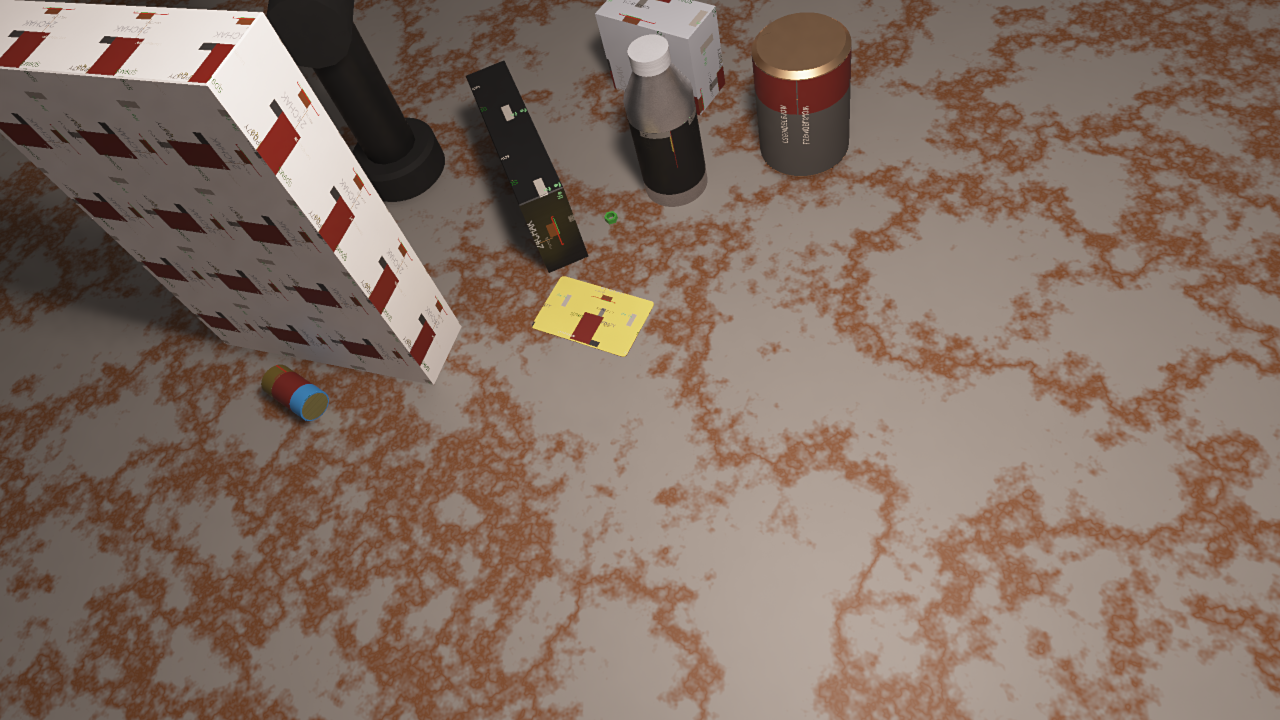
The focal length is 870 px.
Q1. Guess how far the box @ (220, 179) is from the lens. Don't use digits.
A1. Fifty-one centimetres.

Q2. Camera distance of the can @ (803, 93)? Don't use digits.
A2. Sixty-five centimetres.

Q3. Kindly provide the distance between the card @ (593, 316) and the can @ (803, 93). Don't use digits.
A3. Twenty-three centimetres.

